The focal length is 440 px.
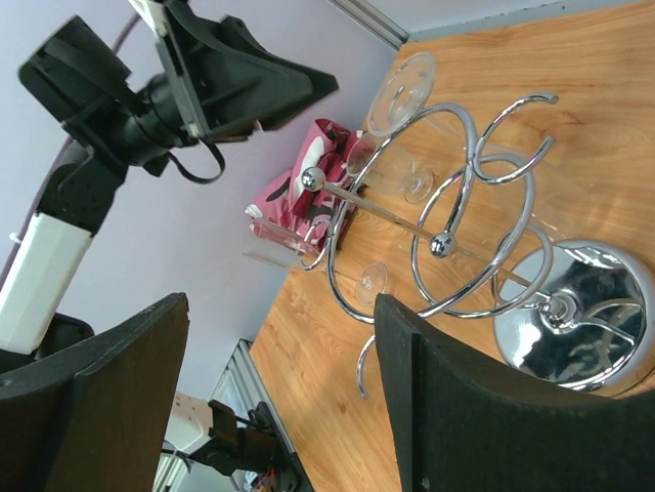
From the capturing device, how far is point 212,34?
0.337 metres

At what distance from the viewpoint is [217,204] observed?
0.874 meters

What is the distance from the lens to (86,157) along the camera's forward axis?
0.371 metres

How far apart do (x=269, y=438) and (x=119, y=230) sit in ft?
1.533

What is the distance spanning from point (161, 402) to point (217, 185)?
78.4 cm

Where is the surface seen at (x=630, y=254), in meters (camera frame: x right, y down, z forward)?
(0.260, 0.007, 0.394)

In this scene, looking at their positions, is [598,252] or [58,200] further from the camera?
[598,252]

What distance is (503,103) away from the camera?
0.590 m

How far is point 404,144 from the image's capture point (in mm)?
744

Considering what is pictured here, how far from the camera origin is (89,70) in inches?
13.16

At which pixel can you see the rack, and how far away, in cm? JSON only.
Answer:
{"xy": [472, 227], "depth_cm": 55.7}

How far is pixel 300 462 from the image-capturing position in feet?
2.180

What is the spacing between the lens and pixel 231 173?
2.841 ft

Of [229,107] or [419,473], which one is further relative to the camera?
[229,107]

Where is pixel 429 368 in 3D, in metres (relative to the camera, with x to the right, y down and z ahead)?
(0.020, 0.024, 0.088)

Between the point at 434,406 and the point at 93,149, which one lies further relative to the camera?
the point at 93,149

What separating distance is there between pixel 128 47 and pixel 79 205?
473 millimetres

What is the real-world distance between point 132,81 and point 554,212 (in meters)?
0.688
